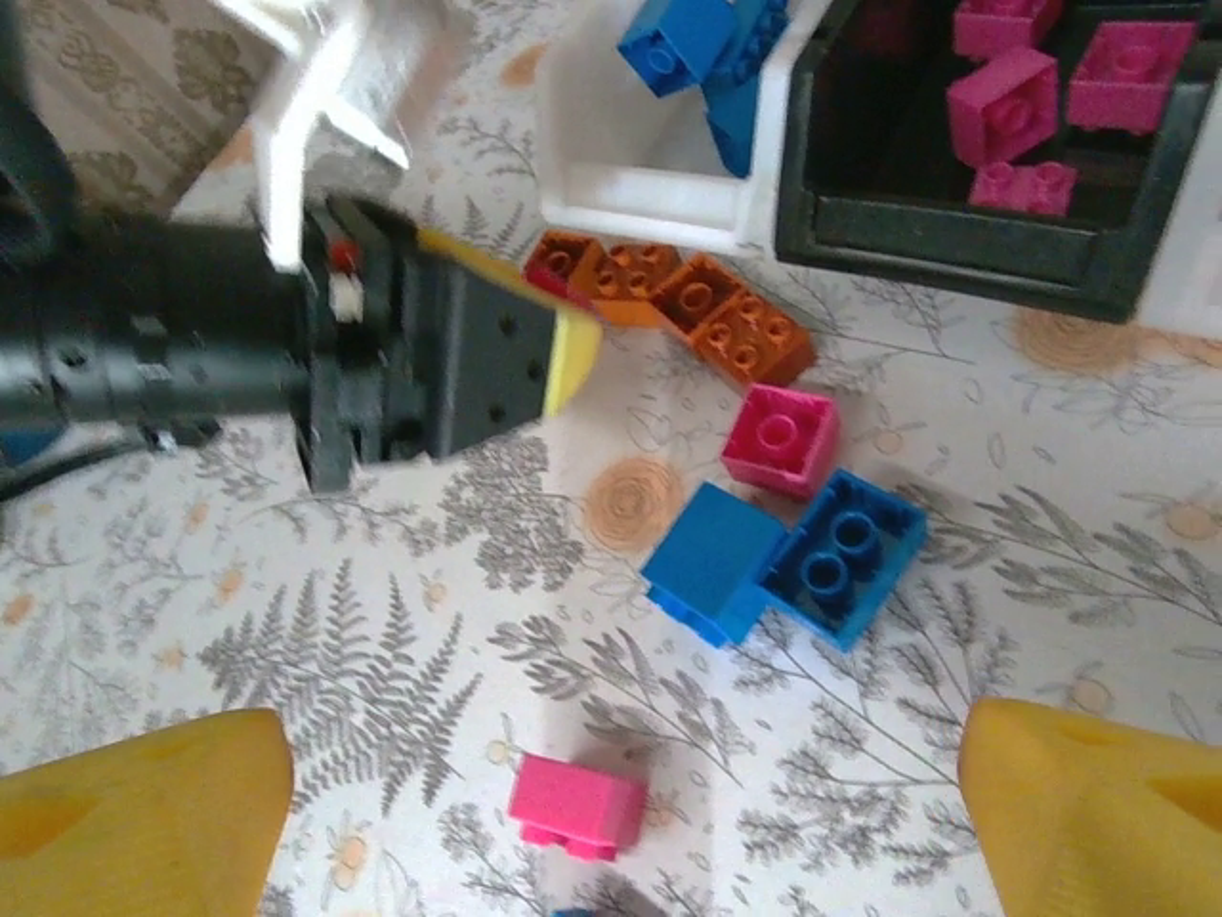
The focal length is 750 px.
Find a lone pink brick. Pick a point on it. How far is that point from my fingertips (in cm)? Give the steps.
Where the fingertips would meet: at (626, 742), depth ≈ 9.3 cm
Lone pink brick: at (577, 803), depth ≈ 21.7 cm
Forward = object depth - fingertip depth = 21.7 - 9.3 = 12.4 cm
Right of the fingertips ≈ -1.3 cm
Down from the fingertips ≈ 6.5 cm
Straight-line distance = sqrt(forward^2 + right^2 + down^2) = sqrt(12.4^2 + (-1.3)^2 + 6.5^2) = 14.1 cm
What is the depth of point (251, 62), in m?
0.67
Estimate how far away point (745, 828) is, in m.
0.23
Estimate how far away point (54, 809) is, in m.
0.07
